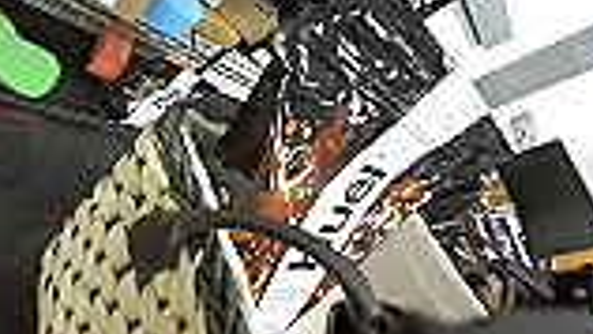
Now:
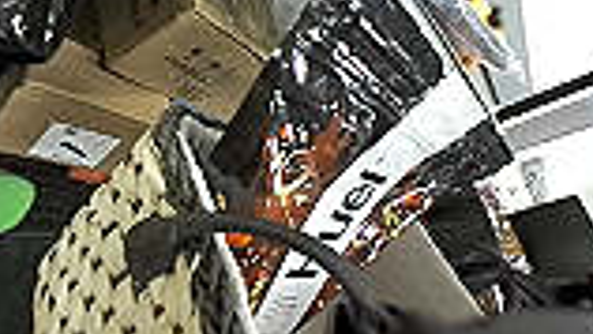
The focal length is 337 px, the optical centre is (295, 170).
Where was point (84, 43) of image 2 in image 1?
out of view
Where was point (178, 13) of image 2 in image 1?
out of view
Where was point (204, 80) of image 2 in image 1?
out of view
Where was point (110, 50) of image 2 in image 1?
out of view
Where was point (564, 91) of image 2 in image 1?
out of view
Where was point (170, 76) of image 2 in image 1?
out of view
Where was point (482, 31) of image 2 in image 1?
out of view
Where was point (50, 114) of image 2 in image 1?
out of view
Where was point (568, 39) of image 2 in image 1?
out of view
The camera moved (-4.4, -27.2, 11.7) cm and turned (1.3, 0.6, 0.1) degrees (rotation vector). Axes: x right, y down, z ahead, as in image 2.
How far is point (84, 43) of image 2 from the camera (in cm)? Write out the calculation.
In image 1: out of view, so can't triangulate
Depth by eye ≈ 40.6 cm
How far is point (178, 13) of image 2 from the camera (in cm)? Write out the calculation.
In image 1: out of view, so can't triangulate
Depth by eye ≈ 36.7 cm
